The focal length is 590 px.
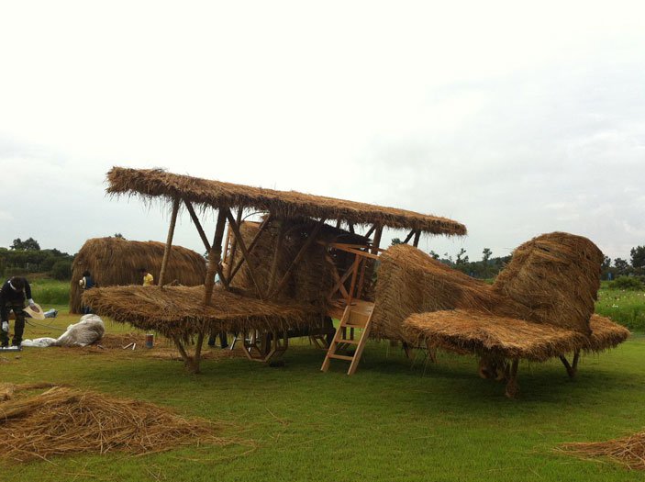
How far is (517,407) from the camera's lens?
710 cm

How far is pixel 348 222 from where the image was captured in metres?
10.9

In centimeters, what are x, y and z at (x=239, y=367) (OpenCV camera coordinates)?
(-145, 220, 1015)

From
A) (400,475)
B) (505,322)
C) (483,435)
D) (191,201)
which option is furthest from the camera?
(191,201)

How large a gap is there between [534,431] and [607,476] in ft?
4.53

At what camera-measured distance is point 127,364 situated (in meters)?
10.1

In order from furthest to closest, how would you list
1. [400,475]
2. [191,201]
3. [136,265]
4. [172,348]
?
[136,265] → [172,348] → [191,201] → [400,475]

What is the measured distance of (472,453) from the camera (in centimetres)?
509

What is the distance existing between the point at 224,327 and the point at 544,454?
5.26 meters

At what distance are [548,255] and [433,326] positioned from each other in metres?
2.00

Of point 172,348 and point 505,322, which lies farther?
point 172,348

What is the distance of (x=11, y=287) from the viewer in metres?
11.9

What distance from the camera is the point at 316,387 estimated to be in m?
8.24

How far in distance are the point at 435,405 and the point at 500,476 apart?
266cm

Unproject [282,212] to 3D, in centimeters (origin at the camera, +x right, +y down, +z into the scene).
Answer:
(-67, -47, 972)

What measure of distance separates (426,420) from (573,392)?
296 cm

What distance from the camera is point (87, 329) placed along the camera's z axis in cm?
1223

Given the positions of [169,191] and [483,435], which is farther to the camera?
[169,191]

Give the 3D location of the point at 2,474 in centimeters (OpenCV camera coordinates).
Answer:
(-243, 177, 444)

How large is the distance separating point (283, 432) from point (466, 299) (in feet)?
12.3

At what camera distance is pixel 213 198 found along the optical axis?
29.2 ft

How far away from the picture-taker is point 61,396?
586cm

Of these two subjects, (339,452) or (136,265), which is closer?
(339,452)
